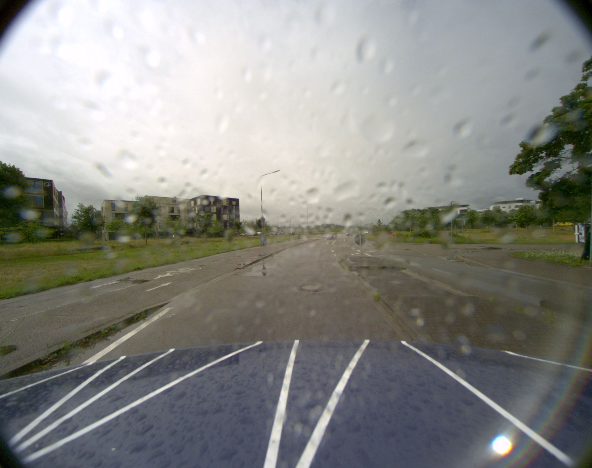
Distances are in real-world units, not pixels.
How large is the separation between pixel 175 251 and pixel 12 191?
10.9m

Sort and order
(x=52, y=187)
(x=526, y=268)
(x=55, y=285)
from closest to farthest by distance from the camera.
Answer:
1. (x=55, y=285)
2. (x=526, y=268)
3. (x=52, y=187)

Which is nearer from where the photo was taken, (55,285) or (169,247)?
(55,285)

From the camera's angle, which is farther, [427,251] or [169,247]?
[169,247]

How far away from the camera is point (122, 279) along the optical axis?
7602 millimetres

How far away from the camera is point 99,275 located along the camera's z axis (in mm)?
7919

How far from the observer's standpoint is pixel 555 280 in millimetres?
6550

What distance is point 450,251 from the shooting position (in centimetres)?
1634

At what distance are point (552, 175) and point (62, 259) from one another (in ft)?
105

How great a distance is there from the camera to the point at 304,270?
8.86 m

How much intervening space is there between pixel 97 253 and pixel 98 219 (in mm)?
20169

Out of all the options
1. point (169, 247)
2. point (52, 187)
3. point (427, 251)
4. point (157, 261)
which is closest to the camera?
point (157, 261)

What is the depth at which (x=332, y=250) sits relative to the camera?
1856 centimetres

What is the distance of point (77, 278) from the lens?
737 cm

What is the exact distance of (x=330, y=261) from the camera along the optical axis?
1162 centimetres

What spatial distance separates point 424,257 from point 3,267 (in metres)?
23.9

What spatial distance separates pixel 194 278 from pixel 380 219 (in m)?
73.3

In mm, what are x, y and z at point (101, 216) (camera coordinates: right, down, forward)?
(-31976, -3183, 33917)

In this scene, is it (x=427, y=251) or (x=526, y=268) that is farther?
(x=427, y=251)

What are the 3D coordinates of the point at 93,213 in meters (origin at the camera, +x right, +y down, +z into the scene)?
(-31.76, -3.62, 32.42)

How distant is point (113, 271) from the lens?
886 centimetres

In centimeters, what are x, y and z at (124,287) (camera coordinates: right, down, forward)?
(-536, 158, 646)

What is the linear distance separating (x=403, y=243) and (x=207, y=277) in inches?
1100
